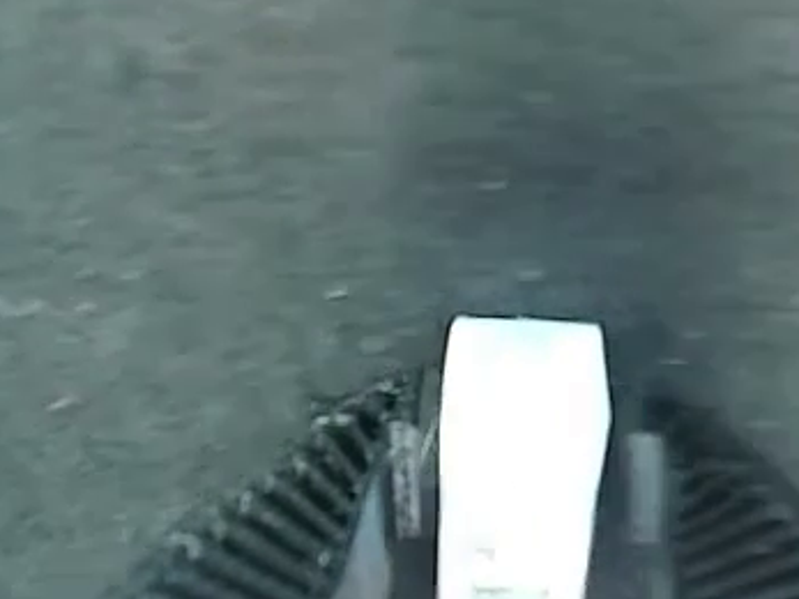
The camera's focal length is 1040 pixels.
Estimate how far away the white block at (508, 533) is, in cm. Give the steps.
Actual size ≈ 1.7 cm
Edges: (438, 531), (592, 537)
Apparent size = sqrt((592 - 438)^2 + (537 - 531)^2) = 154 px
Depth = focal length * actual size / apparent size = 1040 * 1.7 / 154 = 11.5 cm
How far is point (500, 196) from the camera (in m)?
0.104
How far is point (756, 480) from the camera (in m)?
0.108
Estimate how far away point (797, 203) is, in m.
0.104
